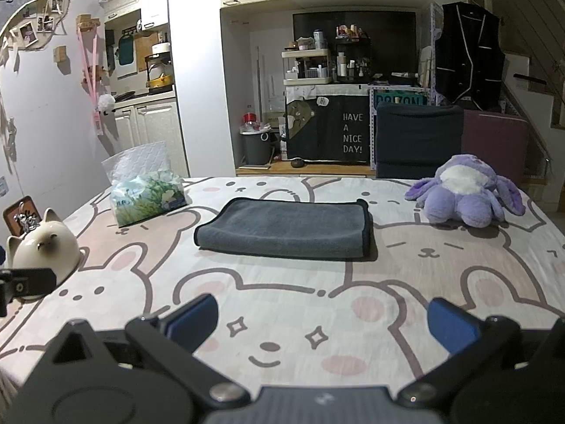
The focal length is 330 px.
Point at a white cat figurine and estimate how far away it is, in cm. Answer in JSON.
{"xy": [51, 245], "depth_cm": 41.7}
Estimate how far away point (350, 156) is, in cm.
227.7
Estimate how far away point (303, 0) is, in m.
1.803
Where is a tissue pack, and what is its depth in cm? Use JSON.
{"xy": [145, 196], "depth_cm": 61.4}
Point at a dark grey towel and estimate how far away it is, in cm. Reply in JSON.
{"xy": [264, 227], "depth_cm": 56.3}
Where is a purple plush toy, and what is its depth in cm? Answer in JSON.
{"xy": [460, 190], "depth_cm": 55.1}
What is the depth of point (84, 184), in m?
1.010
